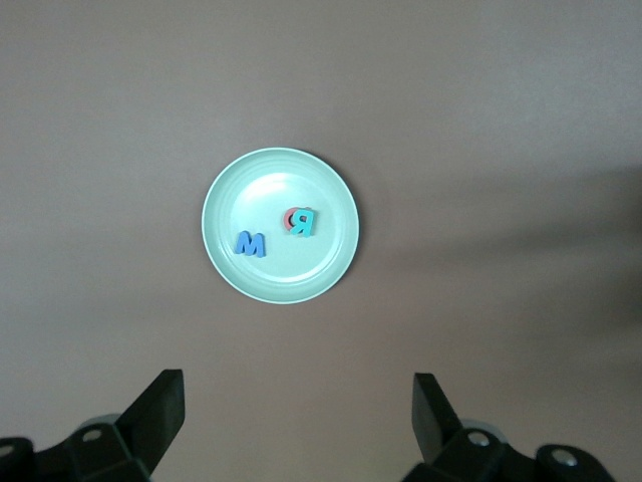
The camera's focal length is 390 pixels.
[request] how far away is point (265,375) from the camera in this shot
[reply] The depth is 56.2 cm.
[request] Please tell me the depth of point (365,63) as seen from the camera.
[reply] Estimated at 46.7 cm.
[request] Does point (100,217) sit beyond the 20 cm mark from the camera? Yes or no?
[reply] Yes.
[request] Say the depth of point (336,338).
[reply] Around 54.3 cm.
